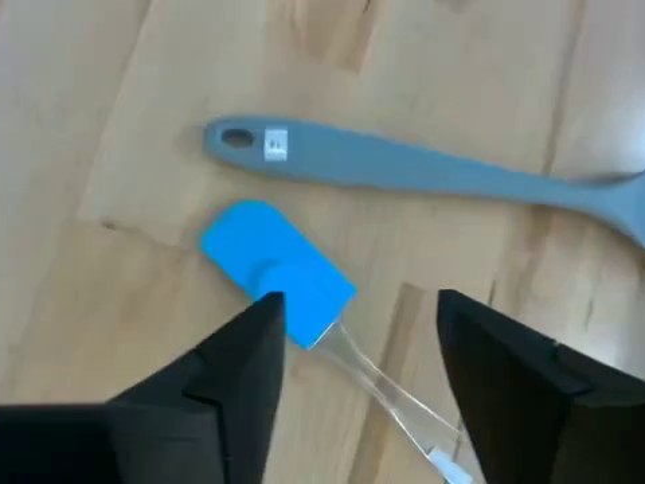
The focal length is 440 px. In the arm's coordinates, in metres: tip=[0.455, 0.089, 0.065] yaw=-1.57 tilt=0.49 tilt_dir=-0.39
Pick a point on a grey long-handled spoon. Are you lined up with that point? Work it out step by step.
Grey long-handled spoon: at (465, 175)
Where the gripper would land: (321, 300)
Gap right in the picture ≈ 0.061 m
Gap up in the picture ≈ 0.053 m
Picture right, in the arm's axes = (cos(yaw), sin(yaw)) = (cos(-1.57), sin(-1.57)) = (0.001, -1.000)
Picture up, in the arm's axes = (-sin(yaw), cos(yaw)) = (1.000, 0.001)
Move = gap right × picture right + gap up × picture up = 0.061 × (0.001, -1.000) + 0.053 × (1.000, 0.001) = (0.053, -0.061) m
New position = tip + move = (0.455, 0.089) + (0.053, -0.061) = (0.508, 0.028) m
Length of the move = √(0.053² + (-0.061)²) = 0.081 m
Lined up (within 0.02 m)? 0.081 ≥ 0.02, so no
